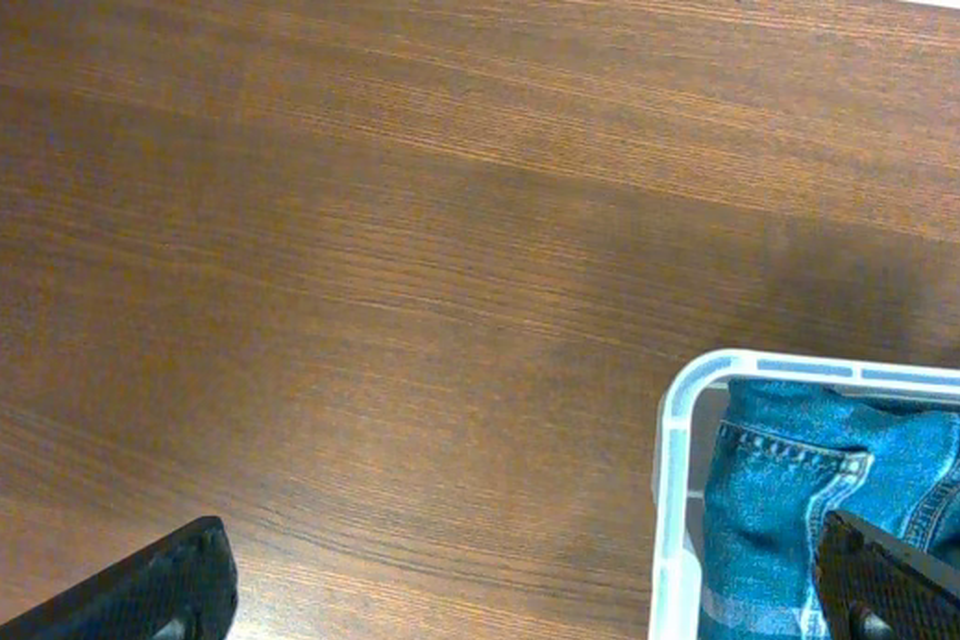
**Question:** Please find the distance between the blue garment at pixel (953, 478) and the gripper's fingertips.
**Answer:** 25.3 centimeters

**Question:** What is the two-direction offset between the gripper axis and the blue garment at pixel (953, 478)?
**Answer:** 18.8 centimeters right; 10.0 centimeters down

